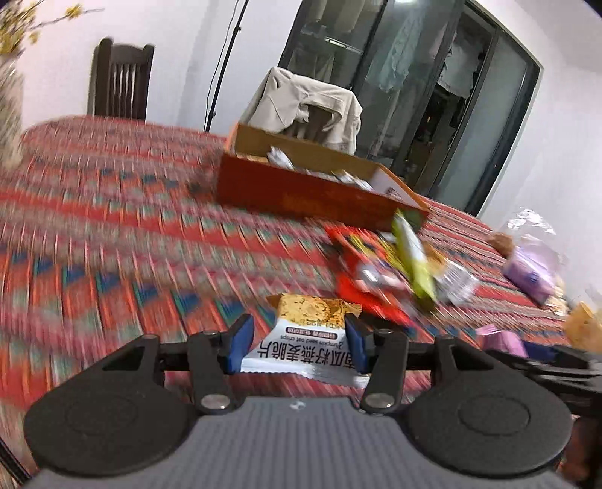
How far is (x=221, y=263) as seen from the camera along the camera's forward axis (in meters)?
0.264

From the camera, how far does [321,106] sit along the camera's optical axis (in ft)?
3.927

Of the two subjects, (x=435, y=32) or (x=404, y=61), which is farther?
(x=404, y=61)

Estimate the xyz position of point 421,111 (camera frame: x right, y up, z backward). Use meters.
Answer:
(0.993, 1.129, -1.926)

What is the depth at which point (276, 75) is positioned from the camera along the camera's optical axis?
3.637 ft

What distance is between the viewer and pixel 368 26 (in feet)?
5.427

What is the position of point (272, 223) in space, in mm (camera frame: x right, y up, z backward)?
(-34, 35, -361)

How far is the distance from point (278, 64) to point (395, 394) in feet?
6.668

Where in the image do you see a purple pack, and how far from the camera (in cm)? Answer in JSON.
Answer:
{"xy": [531, 271], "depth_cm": 46.5}

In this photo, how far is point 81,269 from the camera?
0.190 meters

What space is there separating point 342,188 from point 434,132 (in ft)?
12.856

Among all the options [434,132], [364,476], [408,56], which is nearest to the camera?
[364,476]

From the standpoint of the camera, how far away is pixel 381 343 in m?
0.101

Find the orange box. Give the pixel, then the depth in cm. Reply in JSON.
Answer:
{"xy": [312, 188], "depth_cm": 36.6}

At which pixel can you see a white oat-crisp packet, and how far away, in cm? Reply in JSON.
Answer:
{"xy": [307, 339], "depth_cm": 13.1}

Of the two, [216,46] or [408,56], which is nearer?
[216,46]

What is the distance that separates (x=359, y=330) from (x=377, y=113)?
2.672m

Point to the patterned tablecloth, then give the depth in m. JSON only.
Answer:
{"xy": [113, 226], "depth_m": 0.250}

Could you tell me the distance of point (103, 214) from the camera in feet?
0.849

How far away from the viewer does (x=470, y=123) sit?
2.013m

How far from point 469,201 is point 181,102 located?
2.761 metres
